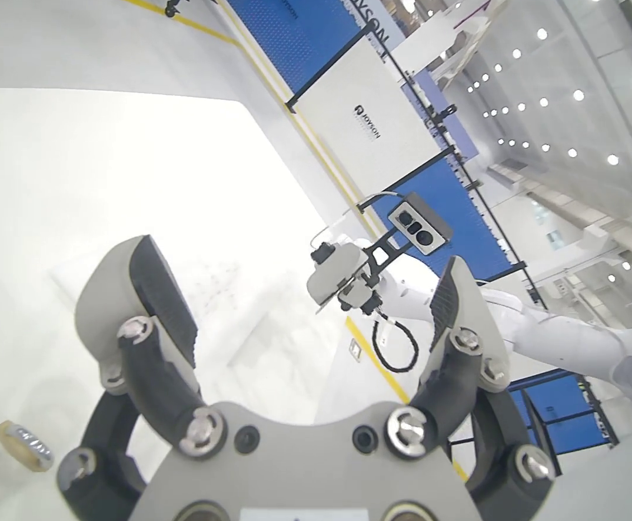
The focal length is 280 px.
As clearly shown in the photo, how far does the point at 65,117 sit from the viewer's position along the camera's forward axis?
0.324 meters

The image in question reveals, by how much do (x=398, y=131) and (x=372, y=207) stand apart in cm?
96.3

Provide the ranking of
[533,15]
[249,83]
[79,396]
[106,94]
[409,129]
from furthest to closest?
[533,15]
[409,129]
[249,83]
[106,94]
[79,396]

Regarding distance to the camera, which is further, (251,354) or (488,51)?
(488,51)

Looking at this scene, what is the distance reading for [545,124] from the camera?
16.776ft

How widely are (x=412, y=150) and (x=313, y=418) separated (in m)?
3.220

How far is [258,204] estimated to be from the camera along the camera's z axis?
1.918ft

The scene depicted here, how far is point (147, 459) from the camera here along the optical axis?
0.857 ft

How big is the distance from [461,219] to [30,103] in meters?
3.689

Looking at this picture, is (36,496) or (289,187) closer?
(36,496)

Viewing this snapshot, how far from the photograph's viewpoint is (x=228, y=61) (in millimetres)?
2444

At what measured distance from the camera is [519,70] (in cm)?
499.5

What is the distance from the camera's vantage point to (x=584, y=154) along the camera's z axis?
15.282 ft

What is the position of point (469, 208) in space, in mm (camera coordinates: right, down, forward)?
(1802, -608, 3246)

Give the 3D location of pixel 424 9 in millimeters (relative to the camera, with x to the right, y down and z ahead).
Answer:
(2086, -4804, 4946)

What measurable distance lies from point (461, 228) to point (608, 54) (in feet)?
11.201

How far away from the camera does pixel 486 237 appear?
11.039 feet

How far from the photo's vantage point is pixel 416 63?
4.608 m

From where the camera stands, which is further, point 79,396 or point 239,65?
point 239,65

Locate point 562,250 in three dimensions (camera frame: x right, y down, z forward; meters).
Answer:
(4.284, -0.171, 4.729)

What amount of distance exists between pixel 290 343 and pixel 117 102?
0.472m

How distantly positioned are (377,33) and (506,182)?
185.59 inches

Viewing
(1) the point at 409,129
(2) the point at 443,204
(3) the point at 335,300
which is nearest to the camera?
(3) the point at 335,300
